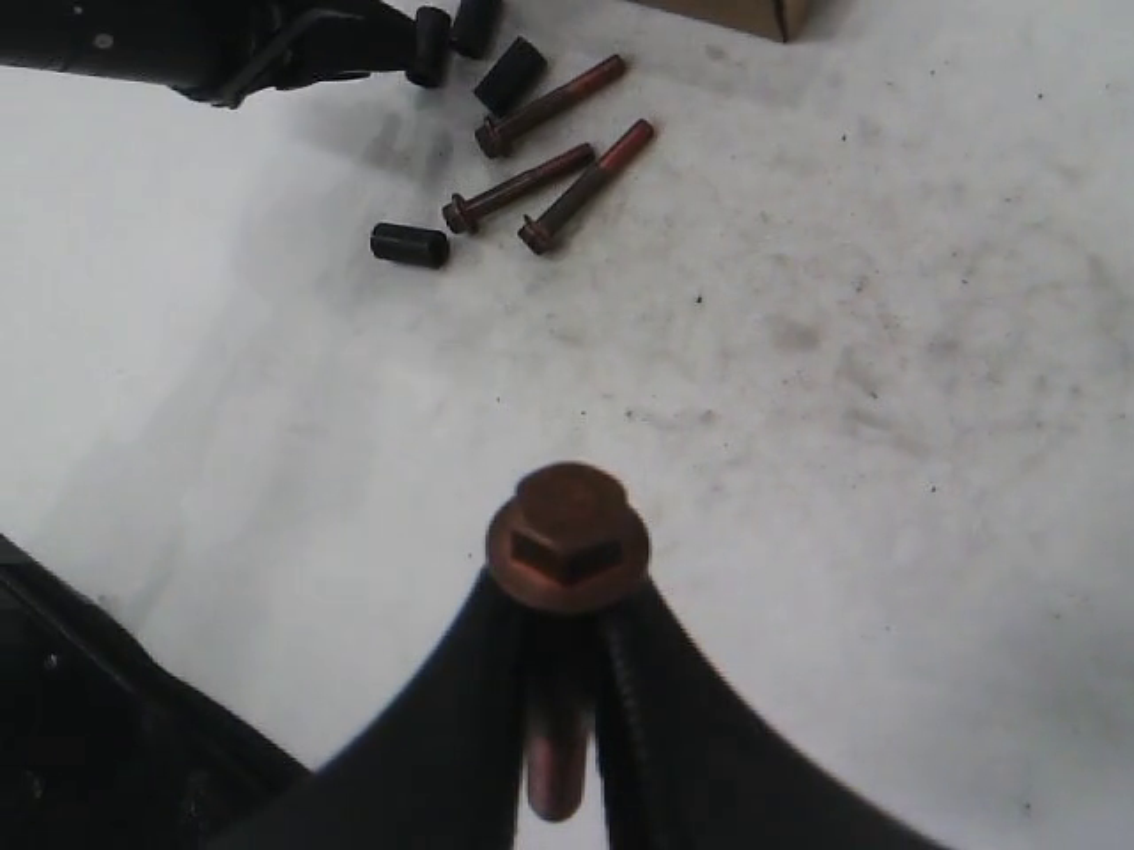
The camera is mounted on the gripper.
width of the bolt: 1.9 cm.
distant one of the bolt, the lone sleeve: The lone sleeve.
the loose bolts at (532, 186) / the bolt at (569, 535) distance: 30.9 cm.
